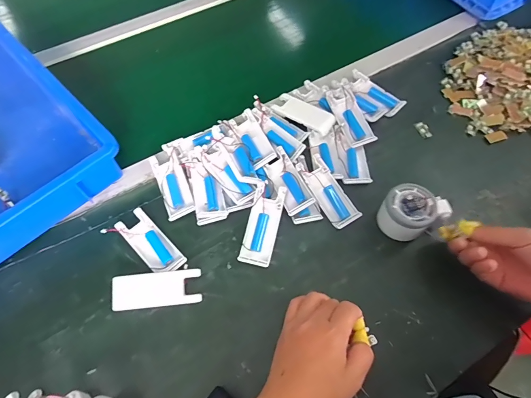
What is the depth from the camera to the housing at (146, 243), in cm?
41.6
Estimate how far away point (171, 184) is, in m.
0.448
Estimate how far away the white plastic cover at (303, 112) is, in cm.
50.9
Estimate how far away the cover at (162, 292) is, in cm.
38.7
